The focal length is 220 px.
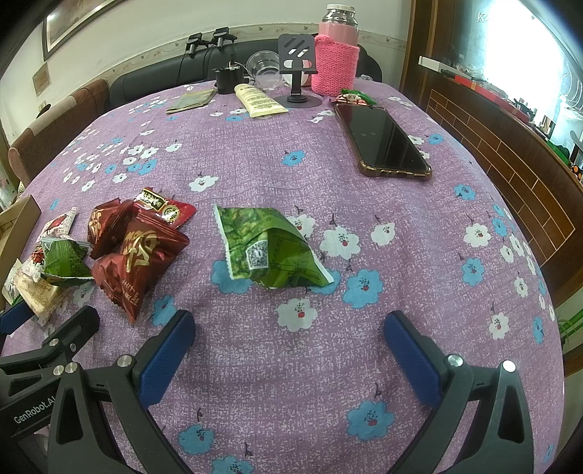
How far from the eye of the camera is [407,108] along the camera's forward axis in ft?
0.943

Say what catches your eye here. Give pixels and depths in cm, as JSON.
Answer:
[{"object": "pink knit-covered bottle", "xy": [337, 61], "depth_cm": 26.5}, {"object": "phone stand", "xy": [296, 69], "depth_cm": 26.4}, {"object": "cream tube", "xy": [259, 100], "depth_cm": 27.0}, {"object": "dark red packets", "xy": [138, 251], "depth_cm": 10.4}, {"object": "green pea packet", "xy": [266, 248], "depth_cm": 9.9}, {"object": "small sachet", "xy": [167, 208], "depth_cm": 14.8}]

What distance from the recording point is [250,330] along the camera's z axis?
0.355 ft

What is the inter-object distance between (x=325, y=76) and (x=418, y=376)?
0.405 metres

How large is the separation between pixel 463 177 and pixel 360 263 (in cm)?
16.5

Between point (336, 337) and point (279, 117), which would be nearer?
point (336, 337)

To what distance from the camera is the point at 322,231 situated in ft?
0.476

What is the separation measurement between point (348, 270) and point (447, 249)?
0.080 metres

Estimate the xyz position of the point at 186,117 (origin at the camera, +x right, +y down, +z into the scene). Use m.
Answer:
(-0.170, -0.212, 0.292)

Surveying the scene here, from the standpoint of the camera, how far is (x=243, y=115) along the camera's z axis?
0.275 m

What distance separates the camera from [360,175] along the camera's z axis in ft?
0.603

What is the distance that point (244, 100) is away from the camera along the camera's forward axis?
0.933 feet

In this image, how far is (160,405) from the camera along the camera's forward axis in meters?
0.079

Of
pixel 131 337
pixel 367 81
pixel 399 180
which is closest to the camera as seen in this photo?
pixel 131 337

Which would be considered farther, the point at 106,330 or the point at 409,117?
the point at 409,117

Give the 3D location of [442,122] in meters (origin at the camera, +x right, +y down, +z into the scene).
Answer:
(0.730, -0.596, 0.761)

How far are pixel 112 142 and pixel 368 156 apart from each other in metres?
0.414

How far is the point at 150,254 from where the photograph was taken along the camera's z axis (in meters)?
0.110
